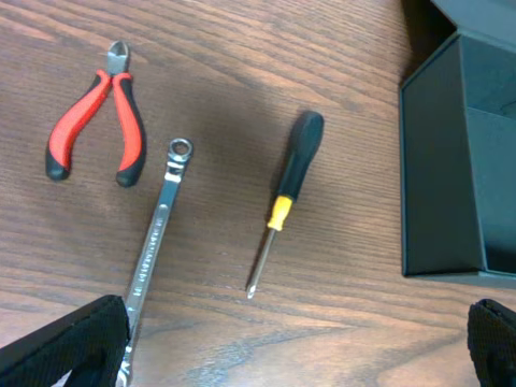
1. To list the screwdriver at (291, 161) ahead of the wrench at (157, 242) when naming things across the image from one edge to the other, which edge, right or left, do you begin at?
right
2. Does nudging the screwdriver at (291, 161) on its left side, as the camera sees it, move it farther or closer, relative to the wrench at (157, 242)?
farther
